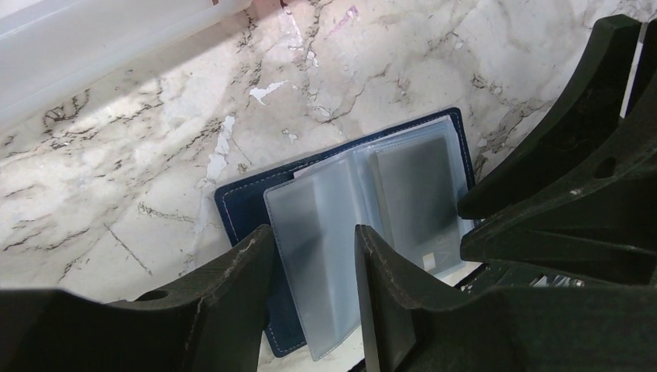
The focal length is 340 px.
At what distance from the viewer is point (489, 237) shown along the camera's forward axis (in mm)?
171

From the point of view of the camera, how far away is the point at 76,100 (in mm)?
139

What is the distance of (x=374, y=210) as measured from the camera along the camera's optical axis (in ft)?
0.647

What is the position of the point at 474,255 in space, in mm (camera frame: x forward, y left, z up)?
(180, -77, -35)

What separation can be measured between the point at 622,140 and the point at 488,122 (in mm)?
111

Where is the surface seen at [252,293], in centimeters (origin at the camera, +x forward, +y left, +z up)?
(10.9, 2.6, -3.3)

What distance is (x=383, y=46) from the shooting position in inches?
7.58

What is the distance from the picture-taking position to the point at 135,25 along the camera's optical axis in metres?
0.113

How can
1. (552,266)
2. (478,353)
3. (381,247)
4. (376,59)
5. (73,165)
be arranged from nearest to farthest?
1. (478,353)
2. (381,247)
3. (73,165)
4. (552,266)
5. (376,59)

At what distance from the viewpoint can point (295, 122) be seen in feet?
0.584

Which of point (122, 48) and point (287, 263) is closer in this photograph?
point (122, 48)

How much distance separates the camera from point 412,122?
207mm

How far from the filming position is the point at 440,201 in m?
0.214

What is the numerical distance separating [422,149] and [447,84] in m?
0.048

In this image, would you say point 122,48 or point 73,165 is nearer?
point 122,48

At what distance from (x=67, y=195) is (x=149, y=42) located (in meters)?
0.077

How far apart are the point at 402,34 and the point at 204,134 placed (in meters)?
0.126

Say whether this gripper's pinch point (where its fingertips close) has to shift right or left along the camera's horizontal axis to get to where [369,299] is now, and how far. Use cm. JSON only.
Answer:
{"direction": "right", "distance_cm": 1.9}

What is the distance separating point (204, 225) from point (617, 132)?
0.183m

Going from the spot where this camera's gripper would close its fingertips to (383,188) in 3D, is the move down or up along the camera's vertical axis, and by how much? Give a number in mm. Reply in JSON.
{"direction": "up", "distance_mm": 20}

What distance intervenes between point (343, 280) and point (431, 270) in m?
0.064

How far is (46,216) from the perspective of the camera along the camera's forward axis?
14.1 cm

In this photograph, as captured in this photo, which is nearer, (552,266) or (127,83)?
(127,83)

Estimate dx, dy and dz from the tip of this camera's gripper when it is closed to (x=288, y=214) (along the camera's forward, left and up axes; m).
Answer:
(0.025, 0.015, 0.006)

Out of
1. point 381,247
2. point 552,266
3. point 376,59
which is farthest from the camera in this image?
point 376,59

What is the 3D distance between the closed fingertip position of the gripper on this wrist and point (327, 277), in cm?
4.7

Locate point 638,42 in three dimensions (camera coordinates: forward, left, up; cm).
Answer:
(14.9, -13.7, 6.6)
